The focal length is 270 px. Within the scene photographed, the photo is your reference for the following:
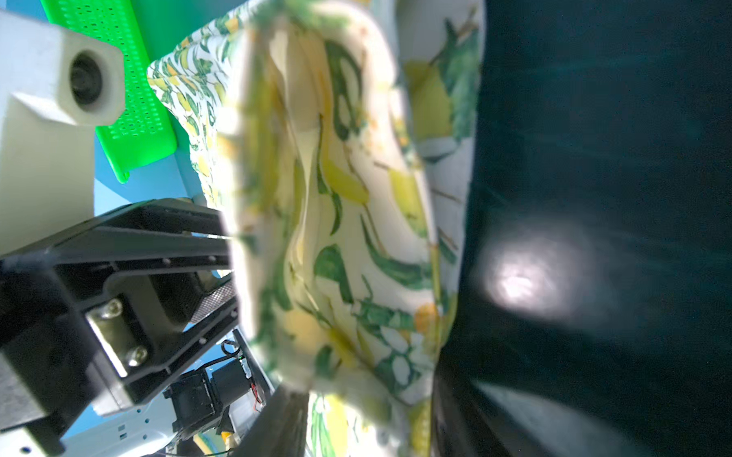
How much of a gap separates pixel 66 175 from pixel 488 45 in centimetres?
16.8

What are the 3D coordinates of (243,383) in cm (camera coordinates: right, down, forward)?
(-23.2, 27.1, 51.1)

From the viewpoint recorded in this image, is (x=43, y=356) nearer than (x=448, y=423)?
No

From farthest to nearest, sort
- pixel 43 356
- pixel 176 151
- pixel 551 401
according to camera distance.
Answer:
pixel 176 151 > pixel 43 356 > pixel 551 401

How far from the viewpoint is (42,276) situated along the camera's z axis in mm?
87

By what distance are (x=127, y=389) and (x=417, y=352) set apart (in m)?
0.112

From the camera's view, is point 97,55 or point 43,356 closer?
point 43,356

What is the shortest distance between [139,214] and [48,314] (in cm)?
5.0

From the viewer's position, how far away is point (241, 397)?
1.693ft

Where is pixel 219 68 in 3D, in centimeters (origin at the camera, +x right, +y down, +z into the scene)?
(-8.7, -8.8, 15.9)

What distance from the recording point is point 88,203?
0.128m

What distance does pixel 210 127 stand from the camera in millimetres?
216

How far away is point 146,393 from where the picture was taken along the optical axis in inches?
4.22

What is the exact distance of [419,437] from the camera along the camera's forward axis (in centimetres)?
7.7

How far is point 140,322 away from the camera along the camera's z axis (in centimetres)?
10.5

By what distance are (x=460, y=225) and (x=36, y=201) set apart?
160 mm

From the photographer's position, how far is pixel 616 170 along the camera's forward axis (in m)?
0.044

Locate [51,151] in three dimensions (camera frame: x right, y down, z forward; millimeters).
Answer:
(-130, -29, 109)

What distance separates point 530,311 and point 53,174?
179mm

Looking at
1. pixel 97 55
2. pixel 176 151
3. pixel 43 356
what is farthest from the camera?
pixel 176 151

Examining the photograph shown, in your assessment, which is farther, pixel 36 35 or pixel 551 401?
pixel 36 35

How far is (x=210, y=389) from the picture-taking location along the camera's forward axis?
48.8cm

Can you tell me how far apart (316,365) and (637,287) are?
0.219 ft
